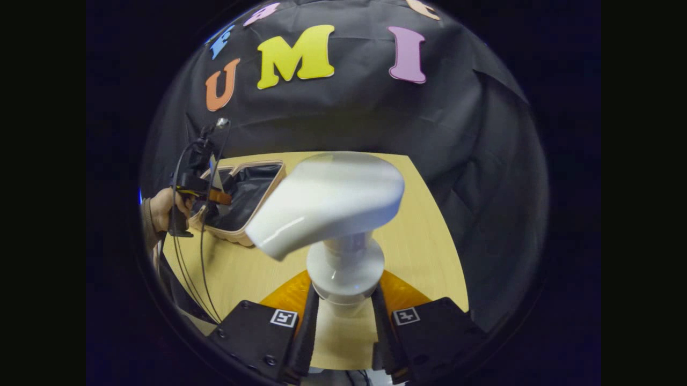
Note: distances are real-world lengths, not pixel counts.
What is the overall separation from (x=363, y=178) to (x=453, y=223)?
3.649 feet

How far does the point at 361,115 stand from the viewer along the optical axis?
2.006 feet

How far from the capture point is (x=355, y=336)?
0.248 m

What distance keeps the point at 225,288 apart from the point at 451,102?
1069 millimetres

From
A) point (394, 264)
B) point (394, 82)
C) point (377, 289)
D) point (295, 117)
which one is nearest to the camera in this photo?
point (377, 289)

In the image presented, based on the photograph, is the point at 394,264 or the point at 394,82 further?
the point at 394,82

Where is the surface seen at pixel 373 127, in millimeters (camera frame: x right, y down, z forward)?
(127, -380, 651)

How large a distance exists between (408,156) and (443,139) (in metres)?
0.200

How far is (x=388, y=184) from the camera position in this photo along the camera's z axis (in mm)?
59

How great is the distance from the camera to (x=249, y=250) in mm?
400

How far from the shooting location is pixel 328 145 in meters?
0.730

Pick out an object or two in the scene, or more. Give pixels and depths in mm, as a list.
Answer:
- white pump bottle (344, 215): 53 mm

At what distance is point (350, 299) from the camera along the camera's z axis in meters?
0.096

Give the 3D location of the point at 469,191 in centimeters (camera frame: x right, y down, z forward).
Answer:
(69.8, -11.2, 78.2)

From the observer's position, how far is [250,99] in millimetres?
548

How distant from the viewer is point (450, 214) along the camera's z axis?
3.128ft

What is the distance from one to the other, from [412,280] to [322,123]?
69.8cm
